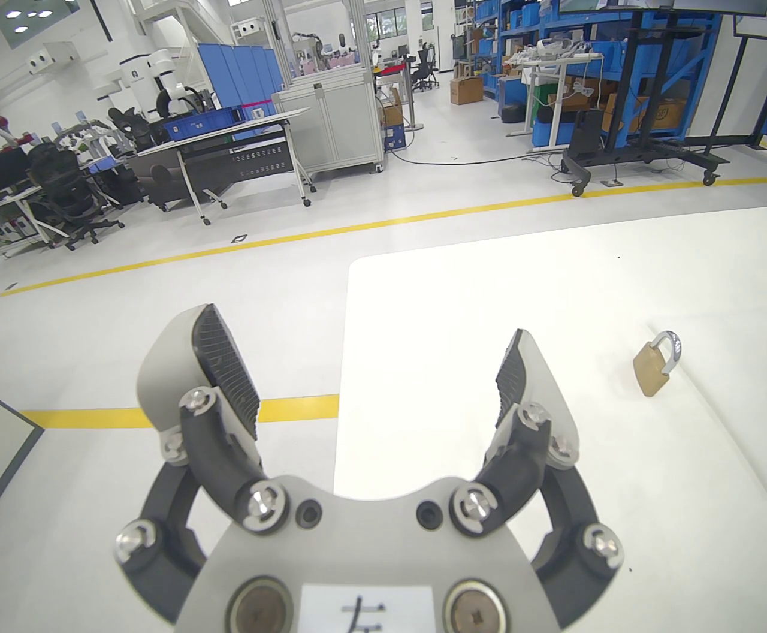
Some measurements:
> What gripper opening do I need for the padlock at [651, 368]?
0.033 meters
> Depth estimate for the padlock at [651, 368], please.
0.263 meters
